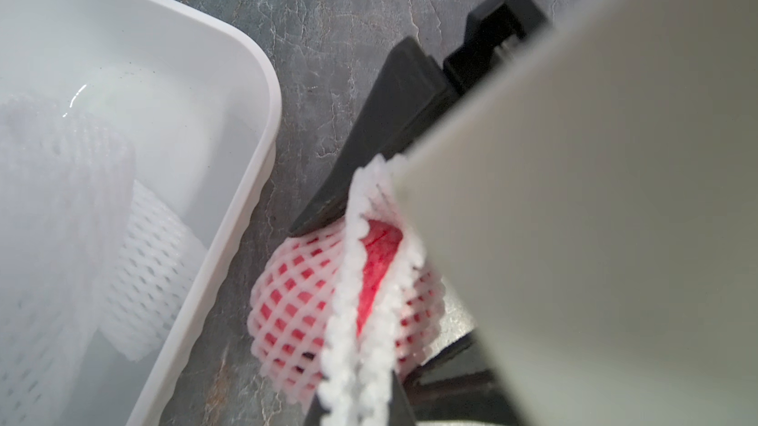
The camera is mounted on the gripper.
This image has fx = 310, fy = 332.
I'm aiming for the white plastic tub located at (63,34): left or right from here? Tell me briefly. Going by the photo, left.
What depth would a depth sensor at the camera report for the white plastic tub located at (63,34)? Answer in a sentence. It's roughly 17.8 cm from the lens.
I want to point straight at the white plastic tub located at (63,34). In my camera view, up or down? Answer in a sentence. The gripper should go up.
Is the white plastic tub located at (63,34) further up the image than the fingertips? Yes.
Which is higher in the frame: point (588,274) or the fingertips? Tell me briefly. Point (588,274) is higher in the frame.
